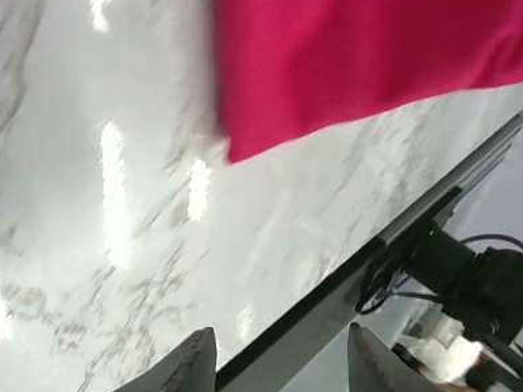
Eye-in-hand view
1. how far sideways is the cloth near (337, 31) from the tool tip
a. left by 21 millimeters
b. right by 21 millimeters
b.
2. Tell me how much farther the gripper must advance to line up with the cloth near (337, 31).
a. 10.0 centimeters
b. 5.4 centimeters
a.
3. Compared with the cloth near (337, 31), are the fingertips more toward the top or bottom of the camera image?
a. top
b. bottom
b.
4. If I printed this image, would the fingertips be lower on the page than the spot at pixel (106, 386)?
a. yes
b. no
b.
